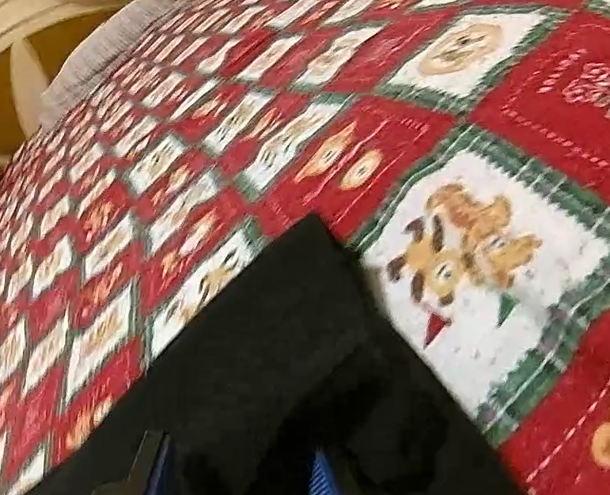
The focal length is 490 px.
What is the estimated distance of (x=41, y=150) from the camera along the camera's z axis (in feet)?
3.989

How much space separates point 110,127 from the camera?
0.838m

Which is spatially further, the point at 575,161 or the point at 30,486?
the point at 30,486

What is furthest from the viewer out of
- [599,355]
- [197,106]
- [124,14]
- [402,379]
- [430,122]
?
[124,14]

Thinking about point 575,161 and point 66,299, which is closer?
point 575,161

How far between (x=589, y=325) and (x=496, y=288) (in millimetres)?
33

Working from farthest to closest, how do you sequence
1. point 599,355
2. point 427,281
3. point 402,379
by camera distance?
1. point 427,281
2. point 402,379
3. point 599,355

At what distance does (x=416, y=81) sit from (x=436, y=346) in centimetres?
15.9

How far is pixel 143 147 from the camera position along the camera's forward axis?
0.625 metres

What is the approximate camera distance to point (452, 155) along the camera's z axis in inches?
7.36

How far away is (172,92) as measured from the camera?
739mm

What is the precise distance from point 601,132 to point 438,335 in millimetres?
98

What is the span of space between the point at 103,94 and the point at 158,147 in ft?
2.340

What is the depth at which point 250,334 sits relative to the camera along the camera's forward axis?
0.602 ft

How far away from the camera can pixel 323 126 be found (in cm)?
28.7

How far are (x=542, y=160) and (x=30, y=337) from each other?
504 millimetres

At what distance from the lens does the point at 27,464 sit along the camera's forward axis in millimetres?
266

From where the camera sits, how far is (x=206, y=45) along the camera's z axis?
81.6cm

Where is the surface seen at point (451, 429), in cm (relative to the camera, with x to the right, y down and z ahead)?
(4.2, 4.9, 12.4)

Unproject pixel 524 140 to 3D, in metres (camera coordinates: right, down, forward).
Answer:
(0.084, -0.043, 0.169)

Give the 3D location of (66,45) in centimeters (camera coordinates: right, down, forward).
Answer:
(-85.0, -78.8, 154.4)

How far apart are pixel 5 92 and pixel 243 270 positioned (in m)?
1.797

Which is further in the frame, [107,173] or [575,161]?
[107,173]
